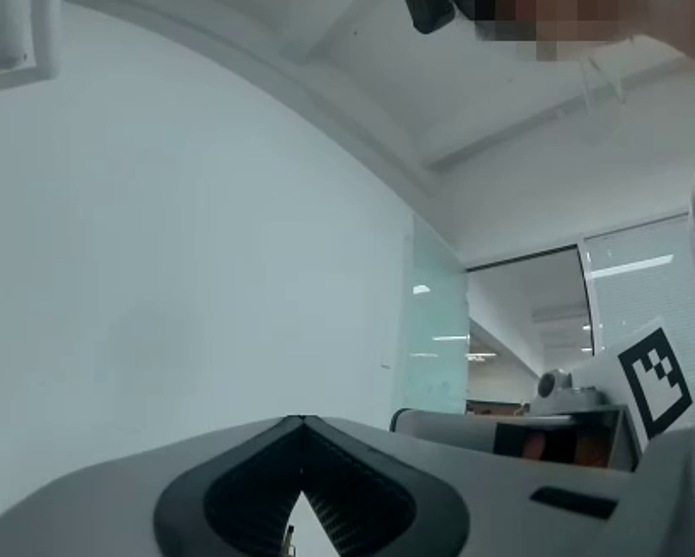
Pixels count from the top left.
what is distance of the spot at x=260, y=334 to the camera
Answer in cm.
84.4 centimeters
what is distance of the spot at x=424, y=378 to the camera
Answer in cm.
141.6 centimeters
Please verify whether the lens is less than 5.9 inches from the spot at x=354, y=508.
yep
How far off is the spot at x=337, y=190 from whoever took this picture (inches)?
50.4 inches
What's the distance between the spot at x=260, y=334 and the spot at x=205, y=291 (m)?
0.240 meters
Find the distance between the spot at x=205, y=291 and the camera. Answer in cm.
73.9 centimeters
